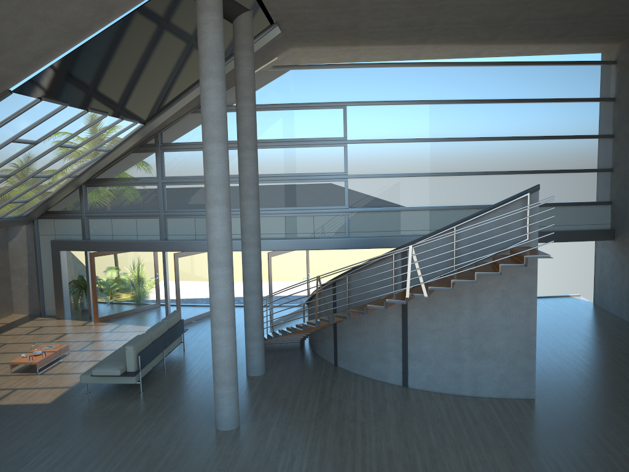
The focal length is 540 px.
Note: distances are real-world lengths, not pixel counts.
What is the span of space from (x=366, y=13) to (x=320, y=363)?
7.22 m

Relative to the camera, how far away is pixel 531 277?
9.07 meters

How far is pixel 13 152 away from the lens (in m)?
10.4

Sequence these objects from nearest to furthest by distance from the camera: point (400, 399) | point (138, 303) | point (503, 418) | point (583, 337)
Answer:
point (503, 418)
point (400, 399)
point (583, 337)
point (138, 303)

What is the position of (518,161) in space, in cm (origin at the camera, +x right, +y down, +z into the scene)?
(541, -198, 1447)

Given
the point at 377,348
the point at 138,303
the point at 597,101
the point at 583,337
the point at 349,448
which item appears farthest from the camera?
the point at 138,303

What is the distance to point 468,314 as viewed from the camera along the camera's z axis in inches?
367

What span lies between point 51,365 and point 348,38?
32.6 feet

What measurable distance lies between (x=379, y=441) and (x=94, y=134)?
8687 mm

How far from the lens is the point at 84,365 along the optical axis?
37.9 ft

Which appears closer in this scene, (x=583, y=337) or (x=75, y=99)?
(x=75, y=99)

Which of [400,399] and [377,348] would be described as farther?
[377,348]

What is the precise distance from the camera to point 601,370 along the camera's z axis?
414 inches

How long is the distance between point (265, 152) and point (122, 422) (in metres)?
7.74

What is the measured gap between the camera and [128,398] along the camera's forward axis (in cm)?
974

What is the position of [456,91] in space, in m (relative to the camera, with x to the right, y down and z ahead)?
(3.68, -3.75, 14.17)

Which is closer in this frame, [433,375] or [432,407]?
[432,407]

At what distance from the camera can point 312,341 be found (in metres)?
12.4

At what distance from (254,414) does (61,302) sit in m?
9.10

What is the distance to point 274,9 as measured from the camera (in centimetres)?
1061

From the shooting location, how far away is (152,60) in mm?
9796

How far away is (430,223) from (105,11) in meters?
9.55

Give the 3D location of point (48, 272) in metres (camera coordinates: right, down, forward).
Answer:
(-7.76, 1.07, 15.91)
